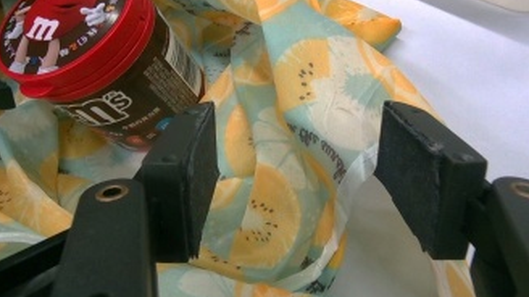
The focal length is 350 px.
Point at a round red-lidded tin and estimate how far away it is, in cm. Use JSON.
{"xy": [92, 57], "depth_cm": 12.9}
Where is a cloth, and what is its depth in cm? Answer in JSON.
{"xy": [284, 42], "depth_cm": 11.8}
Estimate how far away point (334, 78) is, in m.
0.110
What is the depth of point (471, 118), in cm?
15.6
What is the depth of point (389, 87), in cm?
10.6
